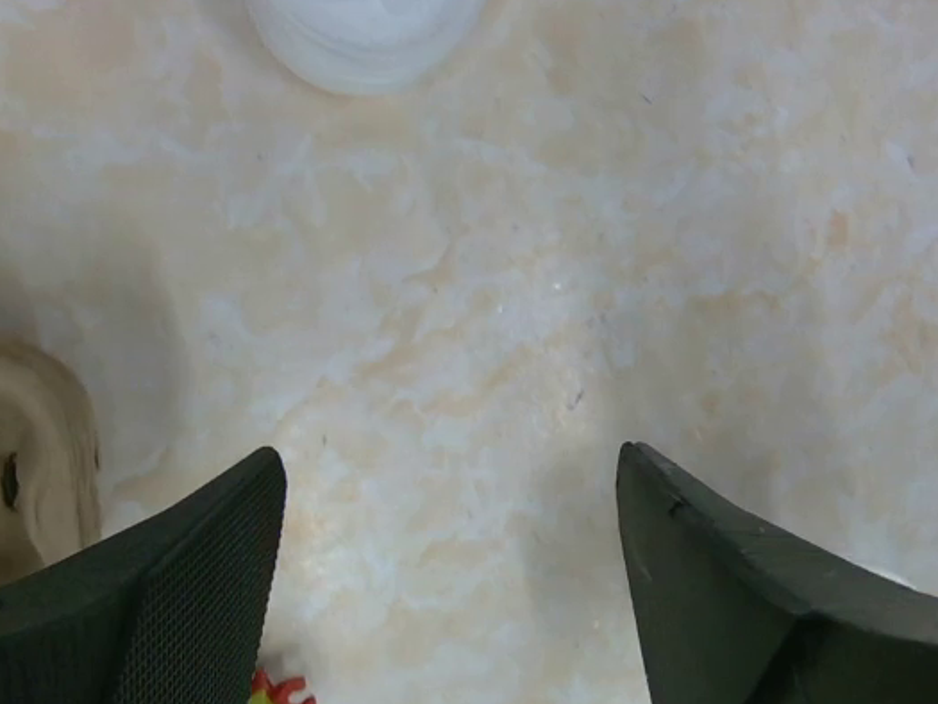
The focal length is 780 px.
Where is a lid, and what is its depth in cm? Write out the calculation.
Position in the image: (368, 6)
Opposite edges: (249, 14), (479, 14)
Apparent size = 479 - 249 = 230 px
True size ≈ 9.1 cm
Depth = focal length · true size / apparent size = 780 · 9.1 / 230 = 30.9 cm
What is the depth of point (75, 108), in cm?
30.3
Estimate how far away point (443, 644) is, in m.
0.368
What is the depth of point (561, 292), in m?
0.363
